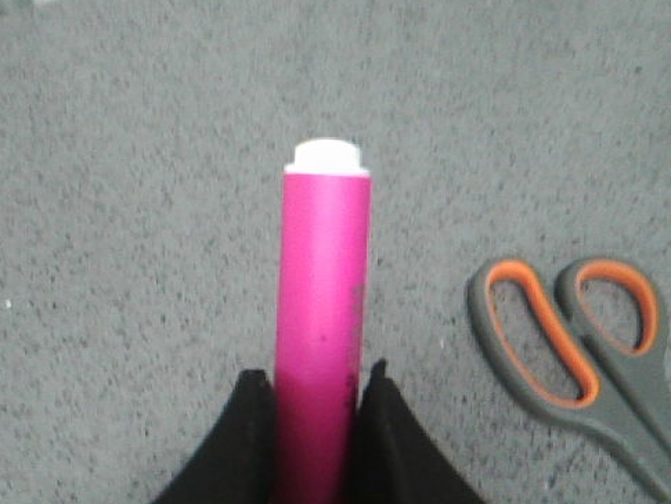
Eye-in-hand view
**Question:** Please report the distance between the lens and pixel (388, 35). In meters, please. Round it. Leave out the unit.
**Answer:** 0.39

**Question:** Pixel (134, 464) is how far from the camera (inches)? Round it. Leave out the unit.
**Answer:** 10

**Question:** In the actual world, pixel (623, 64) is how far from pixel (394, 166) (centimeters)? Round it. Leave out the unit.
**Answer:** 15

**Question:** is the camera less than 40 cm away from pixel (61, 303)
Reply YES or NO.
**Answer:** YES

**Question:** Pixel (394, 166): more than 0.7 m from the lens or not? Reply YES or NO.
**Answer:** NO

